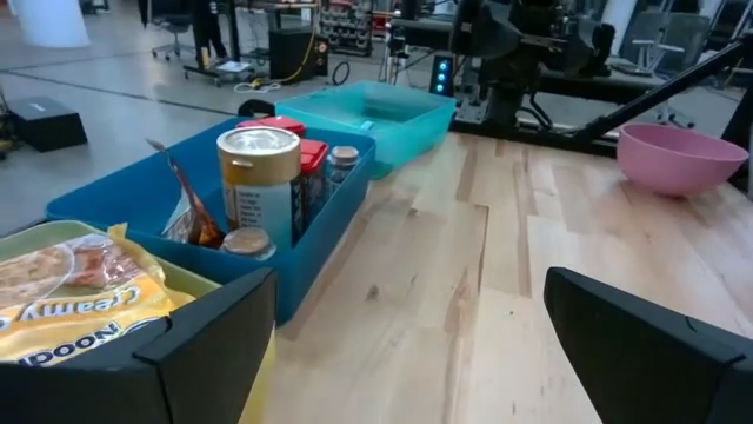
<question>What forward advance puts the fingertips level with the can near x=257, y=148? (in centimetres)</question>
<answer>about 17.0 cm</answer>
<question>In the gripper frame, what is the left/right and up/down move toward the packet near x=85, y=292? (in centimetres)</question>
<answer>left by 14.8 cm / down by 3.8 cm</answer>
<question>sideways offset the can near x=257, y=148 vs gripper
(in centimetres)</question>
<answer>left by 9.7 cm</answer>
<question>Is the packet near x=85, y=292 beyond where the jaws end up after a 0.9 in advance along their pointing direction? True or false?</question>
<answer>true</answer>
